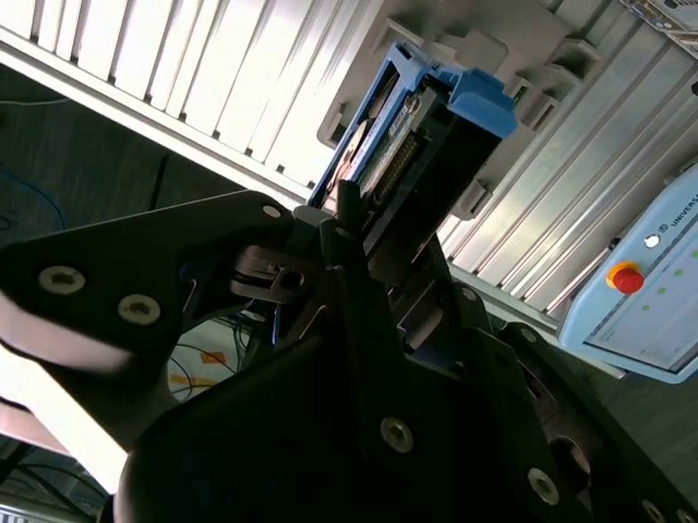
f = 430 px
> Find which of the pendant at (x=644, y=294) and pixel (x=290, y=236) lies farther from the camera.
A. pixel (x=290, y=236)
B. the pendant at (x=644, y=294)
B
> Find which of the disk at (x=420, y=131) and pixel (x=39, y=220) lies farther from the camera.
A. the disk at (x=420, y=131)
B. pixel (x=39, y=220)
B
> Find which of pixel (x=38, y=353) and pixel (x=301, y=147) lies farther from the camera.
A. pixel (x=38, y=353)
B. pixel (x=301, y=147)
B
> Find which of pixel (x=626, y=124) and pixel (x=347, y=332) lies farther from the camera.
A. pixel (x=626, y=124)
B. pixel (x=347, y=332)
A
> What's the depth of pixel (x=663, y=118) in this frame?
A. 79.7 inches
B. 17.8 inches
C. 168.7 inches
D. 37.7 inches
B
